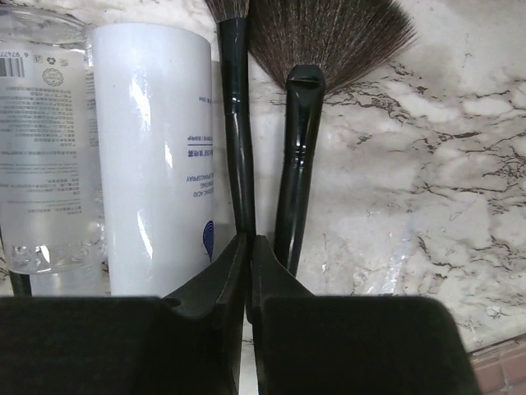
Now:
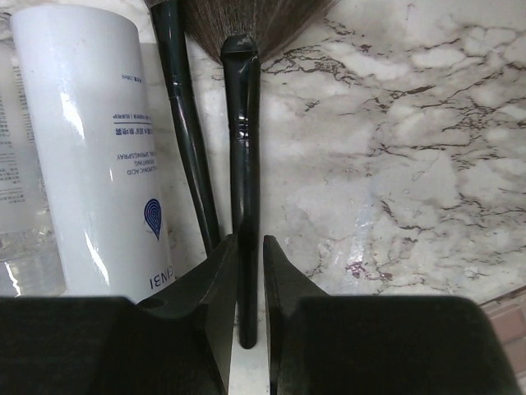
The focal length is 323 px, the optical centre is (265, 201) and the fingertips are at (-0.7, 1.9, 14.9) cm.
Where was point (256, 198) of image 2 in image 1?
[303, 225]
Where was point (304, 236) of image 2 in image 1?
[341, 264]
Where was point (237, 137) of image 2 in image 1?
[293, 163]
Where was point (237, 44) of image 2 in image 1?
[305, 73]
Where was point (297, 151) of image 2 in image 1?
[344, 181]
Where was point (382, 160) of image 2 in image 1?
[423, 198]
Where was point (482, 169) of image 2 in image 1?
[514, 215]
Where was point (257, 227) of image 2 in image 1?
[299, 253]
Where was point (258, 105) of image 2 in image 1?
[316, 134]
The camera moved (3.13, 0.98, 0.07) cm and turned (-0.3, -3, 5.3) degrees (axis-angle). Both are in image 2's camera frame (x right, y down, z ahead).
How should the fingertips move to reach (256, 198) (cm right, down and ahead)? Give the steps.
Same point in image 1: (303, 225)
Lens distortion: small
Without the rotation = (303, 225) rotated by (0.3, 3, -5.3) degrees = (322, 219)
Parallax in x = 322 - 256 = 66 px
Pixels from centre = 322 - 265 = 57 px
Depth = (focal length * move right - pixels from centre * move ahead) / parallax = (323 * 3.13 - 57 * 0.07) / 66 = (1010.99 - 3.99) / 66 = 1007 / 66 = 15.3 cm
Right of the camera = (x - centre x) * depth / focal length = (256 - 265) * 15.3 / 323 = -0.4 cm
Down from the camera = (y - centre y) * depth / focal length = (198 - 201) * 15.3 / 323 = -0.1 cm
Offset = (right, down, depth) - fingertips = (-0.4, -0.1, 15.3) - (-0.7, 1.9, 14.9) = (0.3, -2.0, 0.4) cm
If I closed now, would that point be between the fingertips? no
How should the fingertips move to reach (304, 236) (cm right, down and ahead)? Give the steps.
Same point in image 1: (341, 264)
Lens distortion: small
Without the rotation = (341, 264) rotated by (0.3, 3, -5.3) degrees = (365, 255)
Parallax in x = 365 - 304 = 61 px
Pixels from centre = 365 - 265 = 100 px
Depth = (focal length * move right - pixels from centre * move ahead) / parallax = (323 * 3.13 - 100 * 0.07) / 61 = (1010.99 - 7) / 61 = 1003.99 / 61 = 16.5 cm
Right of the camera = (x - centre x) * depth / focal length = (304 - 265) * 16.5 / 323 = 2.0 cm
Down from the camera = (y - centre y) * depth / focal length = (236 - 201) * 16.5 / 323 = 1.8 cm
Offset = (right, down, depth) - fingertips = (2.0, 1.8, 16.5) - (-0.7, 1.9, 14.9) = (2.7, -0.1, 1.6) cm
If I closed now, would that point be between the fingertips? maybe
